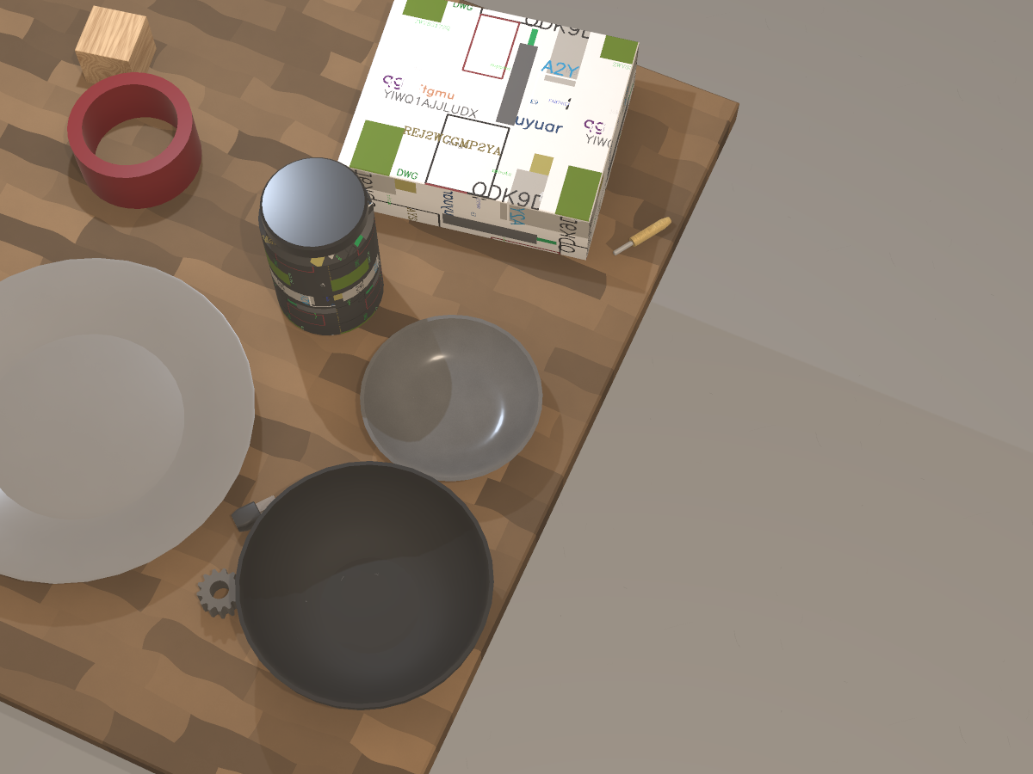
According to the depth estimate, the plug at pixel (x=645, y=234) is 1.40 m from the camera.
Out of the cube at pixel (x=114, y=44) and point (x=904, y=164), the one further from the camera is point (x=904, y=164).
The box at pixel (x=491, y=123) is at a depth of 1.38 m.
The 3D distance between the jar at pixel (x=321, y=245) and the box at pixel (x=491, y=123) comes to 0.21 m.
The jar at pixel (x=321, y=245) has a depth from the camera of 1.25 m.
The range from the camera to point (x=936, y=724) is 2.08 m.
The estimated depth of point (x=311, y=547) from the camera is 1.29 m.
